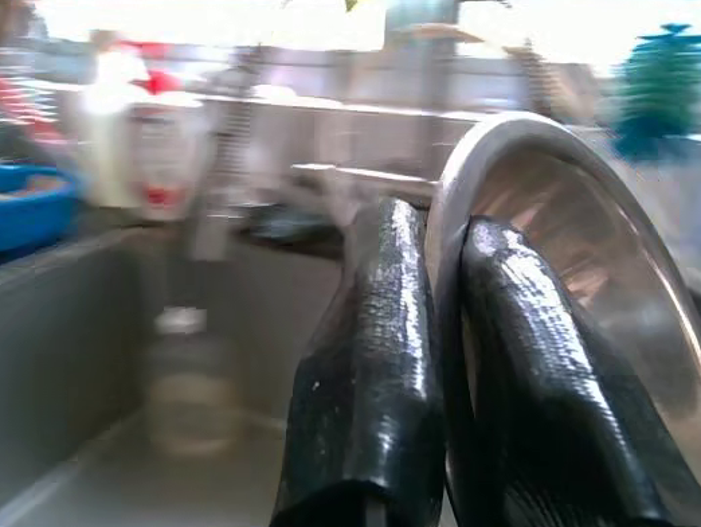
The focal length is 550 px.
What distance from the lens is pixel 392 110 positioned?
51.0cm

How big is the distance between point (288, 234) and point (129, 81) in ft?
0.772

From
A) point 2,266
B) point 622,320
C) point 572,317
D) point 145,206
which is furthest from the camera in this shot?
point 145,206

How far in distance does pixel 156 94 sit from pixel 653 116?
0.470m

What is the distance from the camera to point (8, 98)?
62.1 centimetres

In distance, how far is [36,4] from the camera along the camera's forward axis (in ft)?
2.027

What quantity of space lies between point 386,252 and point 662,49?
309 millimetres

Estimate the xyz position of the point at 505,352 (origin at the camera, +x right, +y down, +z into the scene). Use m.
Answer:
(0.019, 0.011, 0.065)

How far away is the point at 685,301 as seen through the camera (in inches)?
7.01

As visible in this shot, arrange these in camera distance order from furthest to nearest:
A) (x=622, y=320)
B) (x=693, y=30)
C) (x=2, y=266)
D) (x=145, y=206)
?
1. (x=145, y=206)
2. (x=2, y=266)
3. (x=693, y=30)
4. (x=622, y=320)

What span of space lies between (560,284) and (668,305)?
0.132 m

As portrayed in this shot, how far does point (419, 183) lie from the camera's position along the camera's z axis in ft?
1.667

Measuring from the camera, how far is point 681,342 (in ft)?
0.573

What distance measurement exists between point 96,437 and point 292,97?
407 mm

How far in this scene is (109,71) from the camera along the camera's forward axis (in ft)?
1.958

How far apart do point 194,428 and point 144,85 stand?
0.373 m

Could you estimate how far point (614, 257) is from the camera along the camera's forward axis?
17.5 cm

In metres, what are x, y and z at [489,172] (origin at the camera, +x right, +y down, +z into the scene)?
(0.032, -0.021, 0.121)

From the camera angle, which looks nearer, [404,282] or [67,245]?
[404,282]

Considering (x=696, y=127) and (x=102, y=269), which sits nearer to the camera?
(x=696, y=127)

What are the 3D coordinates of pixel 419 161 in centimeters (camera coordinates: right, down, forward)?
(6.7, -9.9, 51.5)

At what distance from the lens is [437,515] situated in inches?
2.52

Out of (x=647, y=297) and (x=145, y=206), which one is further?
(x=145, y=206)
